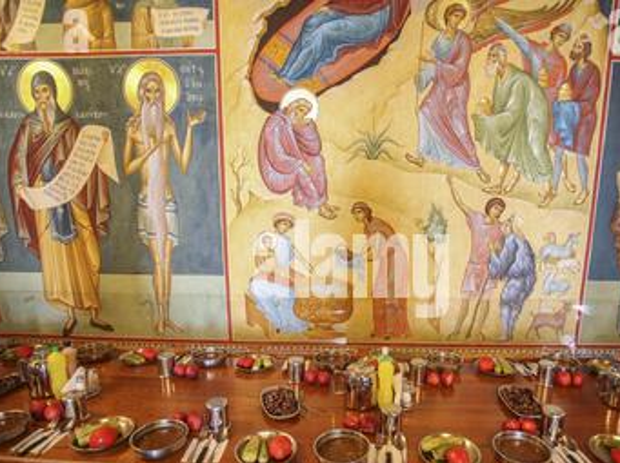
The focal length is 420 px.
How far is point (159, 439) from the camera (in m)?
2.364
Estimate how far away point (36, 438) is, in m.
2.315
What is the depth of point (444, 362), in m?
3.369
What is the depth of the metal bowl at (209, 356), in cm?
334.6
